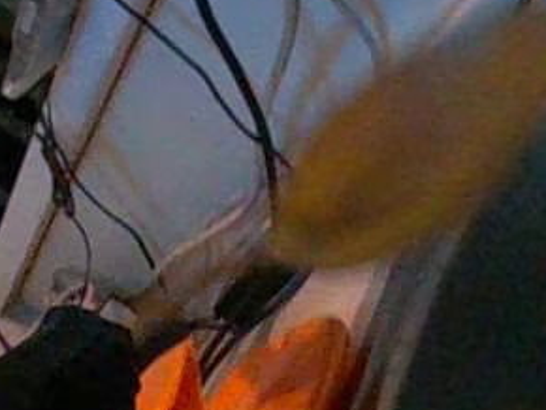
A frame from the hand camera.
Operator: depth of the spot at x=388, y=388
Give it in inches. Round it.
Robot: 11 in
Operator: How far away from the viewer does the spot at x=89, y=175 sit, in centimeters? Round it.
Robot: 67 cm
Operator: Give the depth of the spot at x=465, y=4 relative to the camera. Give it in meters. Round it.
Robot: 0.44 m
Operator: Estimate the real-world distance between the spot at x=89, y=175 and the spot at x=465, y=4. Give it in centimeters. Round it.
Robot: 37 cm
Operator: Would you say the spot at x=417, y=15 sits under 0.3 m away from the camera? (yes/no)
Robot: no
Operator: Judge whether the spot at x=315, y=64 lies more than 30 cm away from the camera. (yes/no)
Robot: yes
